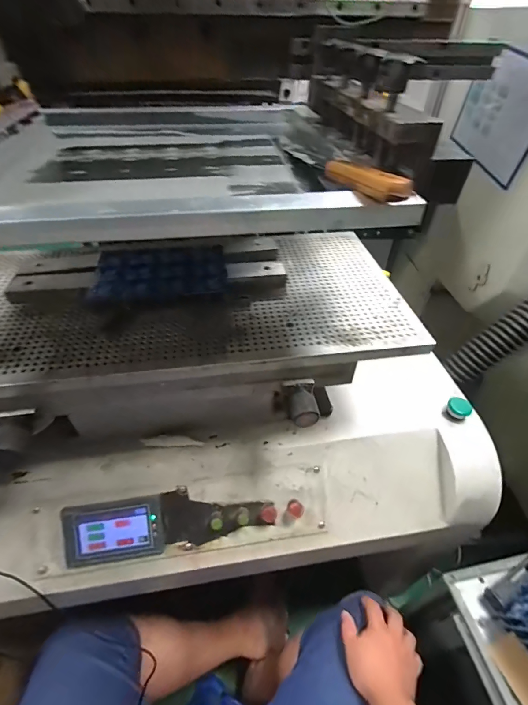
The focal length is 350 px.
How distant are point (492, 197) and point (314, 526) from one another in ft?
2.879

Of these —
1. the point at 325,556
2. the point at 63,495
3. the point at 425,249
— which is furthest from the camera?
the point at 425,249

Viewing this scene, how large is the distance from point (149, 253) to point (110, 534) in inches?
16.93

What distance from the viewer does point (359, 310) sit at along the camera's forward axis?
49.5 cm

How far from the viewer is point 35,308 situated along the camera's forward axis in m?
0.484

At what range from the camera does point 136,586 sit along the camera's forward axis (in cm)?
55.3

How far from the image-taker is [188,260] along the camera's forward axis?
0.540 metres

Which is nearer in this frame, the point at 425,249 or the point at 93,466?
the point at 93,466

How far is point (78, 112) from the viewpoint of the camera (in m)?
0.502

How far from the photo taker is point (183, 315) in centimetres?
47.0

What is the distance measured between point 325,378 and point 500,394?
3.241ft

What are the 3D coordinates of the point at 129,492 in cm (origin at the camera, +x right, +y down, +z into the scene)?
(-20.1, 20.9, 52.0)

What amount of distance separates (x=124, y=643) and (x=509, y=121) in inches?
52.76

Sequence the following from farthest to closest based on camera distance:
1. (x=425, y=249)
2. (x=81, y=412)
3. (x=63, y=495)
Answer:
(x=425, y=249)
(x=63, y=495)
(x=81, y=412)

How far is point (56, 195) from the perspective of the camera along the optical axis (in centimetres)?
33.0

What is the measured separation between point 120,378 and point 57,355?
97 mm

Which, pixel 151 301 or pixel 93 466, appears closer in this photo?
pixel 151 301

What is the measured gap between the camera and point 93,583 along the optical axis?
0.530m

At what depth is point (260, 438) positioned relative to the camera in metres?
0.558

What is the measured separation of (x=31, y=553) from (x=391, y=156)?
70.4 cm

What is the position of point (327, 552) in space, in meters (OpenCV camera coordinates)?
(0.104, 0.325, 0.566)

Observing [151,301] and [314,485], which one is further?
[314,485]

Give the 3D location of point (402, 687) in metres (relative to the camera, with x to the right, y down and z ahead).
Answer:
(0.183, 0.442, 0.460)
